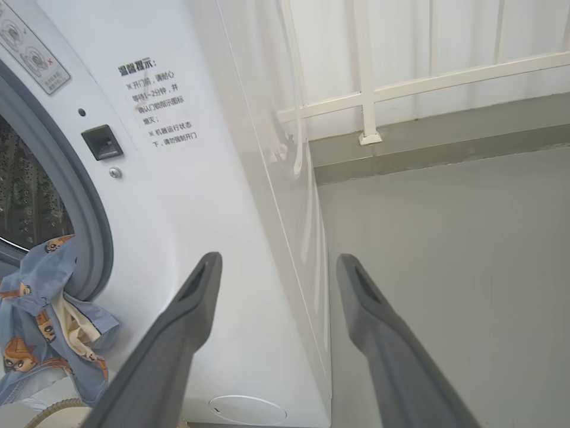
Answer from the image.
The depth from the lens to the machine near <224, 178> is 15.7 cm.
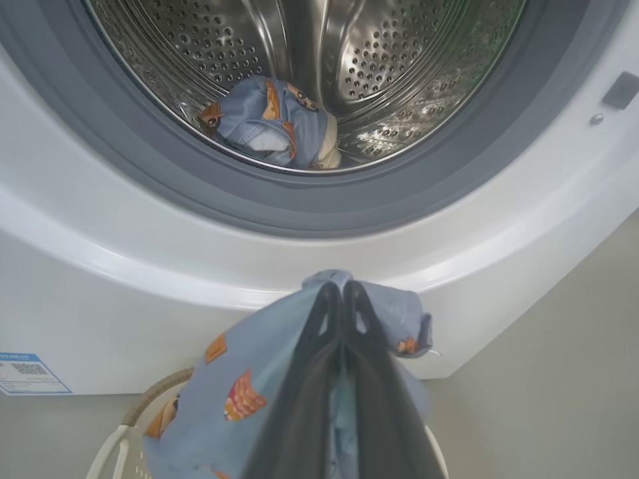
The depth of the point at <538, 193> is 24.0 cm.
